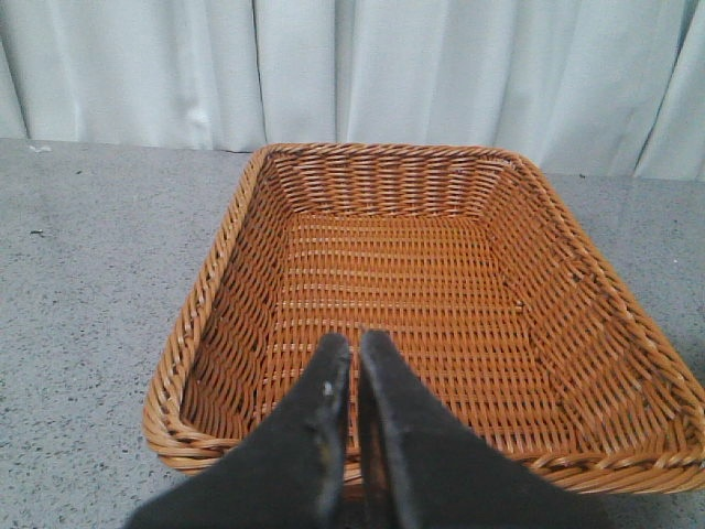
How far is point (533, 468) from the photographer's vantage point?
0.205 metres

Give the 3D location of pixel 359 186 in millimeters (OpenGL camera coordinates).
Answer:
(6, 50, -485)

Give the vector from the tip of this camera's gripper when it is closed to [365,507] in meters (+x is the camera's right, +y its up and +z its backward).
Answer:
(0.006, -0.092, -0.142)

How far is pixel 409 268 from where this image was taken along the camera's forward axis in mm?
416

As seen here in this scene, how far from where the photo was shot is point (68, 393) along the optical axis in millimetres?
311

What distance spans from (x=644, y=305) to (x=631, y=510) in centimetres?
19.1

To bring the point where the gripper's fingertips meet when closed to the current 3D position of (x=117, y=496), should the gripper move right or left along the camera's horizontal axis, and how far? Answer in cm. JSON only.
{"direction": "left", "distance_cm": 11.1}

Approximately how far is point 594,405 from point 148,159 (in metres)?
0.506

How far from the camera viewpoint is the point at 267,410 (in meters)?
0.294

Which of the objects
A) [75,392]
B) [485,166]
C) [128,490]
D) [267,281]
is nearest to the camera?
[128,490]

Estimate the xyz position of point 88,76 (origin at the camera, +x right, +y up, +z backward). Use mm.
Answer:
(-287, 180, -595)

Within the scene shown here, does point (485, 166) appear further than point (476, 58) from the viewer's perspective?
No

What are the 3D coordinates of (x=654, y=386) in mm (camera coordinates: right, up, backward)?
(142, -68, -259)

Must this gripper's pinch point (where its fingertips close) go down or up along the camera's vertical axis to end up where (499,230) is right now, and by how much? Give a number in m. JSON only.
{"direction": "up", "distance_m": 0.043}

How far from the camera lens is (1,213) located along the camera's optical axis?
48.5 centimetres

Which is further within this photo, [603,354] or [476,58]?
[476,58]

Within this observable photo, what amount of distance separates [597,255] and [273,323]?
209 mm

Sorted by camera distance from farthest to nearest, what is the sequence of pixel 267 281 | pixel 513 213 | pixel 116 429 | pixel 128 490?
pixel 513 213, pixel 267 281, pixel 116 429, pixel 128 490

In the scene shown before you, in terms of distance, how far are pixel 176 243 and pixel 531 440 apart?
31.3 centimetres

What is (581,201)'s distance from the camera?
56.8cm

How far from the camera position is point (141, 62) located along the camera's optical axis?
58.1 cm

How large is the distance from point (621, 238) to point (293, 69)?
36.4cm

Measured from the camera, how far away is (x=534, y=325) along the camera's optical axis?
1.161 ft

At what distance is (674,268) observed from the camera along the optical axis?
1.525 feet

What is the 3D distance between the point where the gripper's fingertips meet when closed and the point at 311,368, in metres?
0.027

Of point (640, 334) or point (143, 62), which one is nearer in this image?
point (640, 334)

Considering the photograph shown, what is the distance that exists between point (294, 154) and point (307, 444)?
0.420 meters
